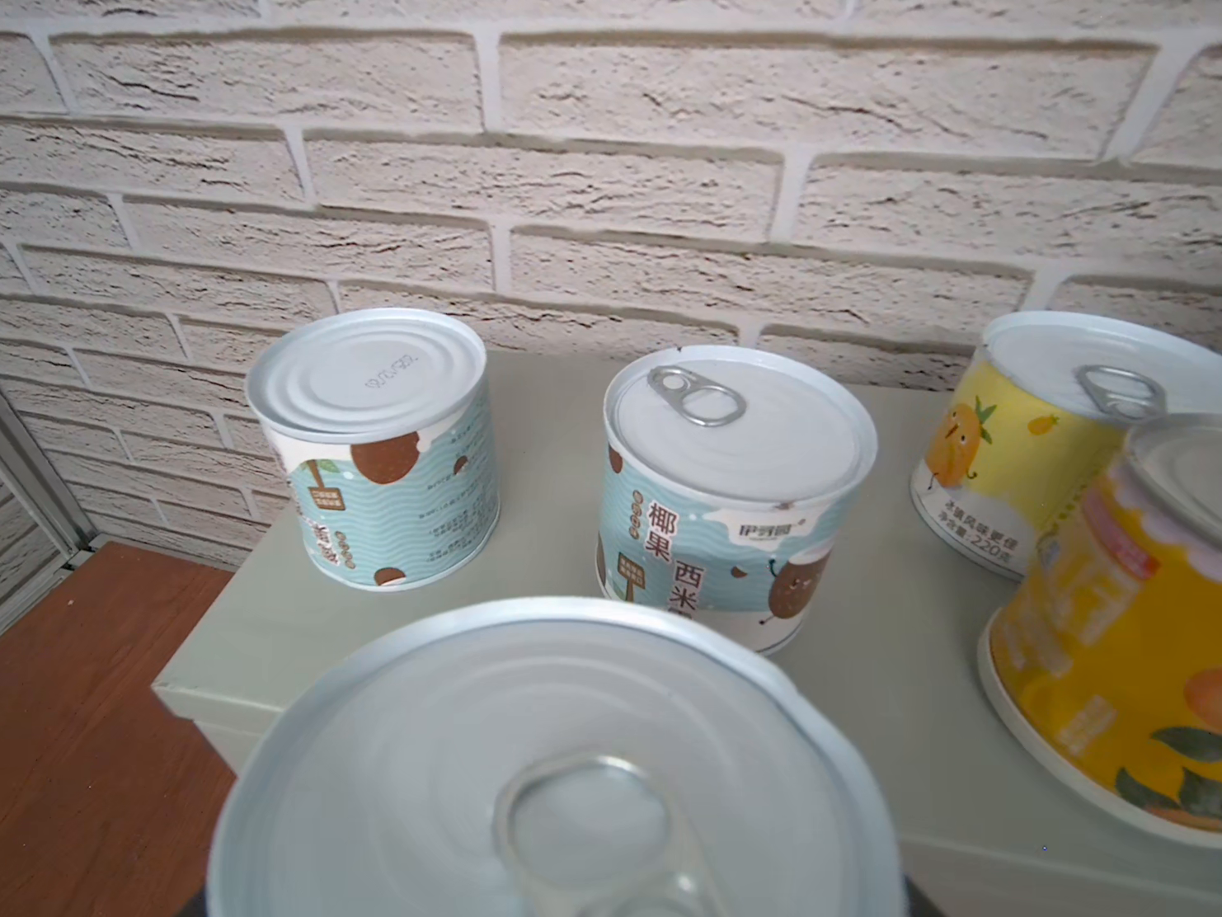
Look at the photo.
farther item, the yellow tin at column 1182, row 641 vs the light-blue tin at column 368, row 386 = the light-blue tin
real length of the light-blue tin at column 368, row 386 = 4 in
